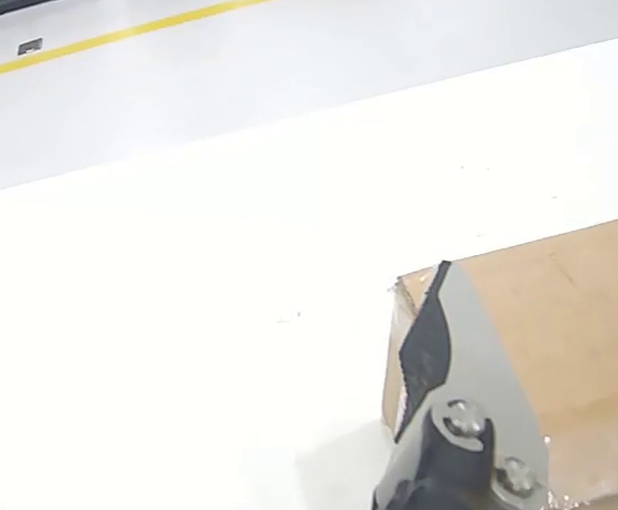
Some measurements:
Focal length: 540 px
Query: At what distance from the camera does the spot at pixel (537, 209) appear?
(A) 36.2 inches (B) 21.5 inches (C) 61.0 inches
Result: B
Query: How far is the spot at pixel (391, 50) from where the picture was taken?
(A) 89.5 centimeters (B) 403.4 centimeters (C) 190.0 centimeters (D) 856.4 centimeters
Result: C
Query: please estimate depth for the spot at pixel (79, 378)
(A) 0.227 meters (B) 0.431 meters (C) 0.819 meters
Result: B
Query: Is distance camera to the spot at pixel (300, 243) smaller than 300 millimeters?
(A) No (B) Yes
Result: A
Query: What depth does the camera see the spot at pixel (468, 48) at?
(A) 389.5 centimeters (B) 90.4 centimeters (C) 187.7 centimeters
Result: C
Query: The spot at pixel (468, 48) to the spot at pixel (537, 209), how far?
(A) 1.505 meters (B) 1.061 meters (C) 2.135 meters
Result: A
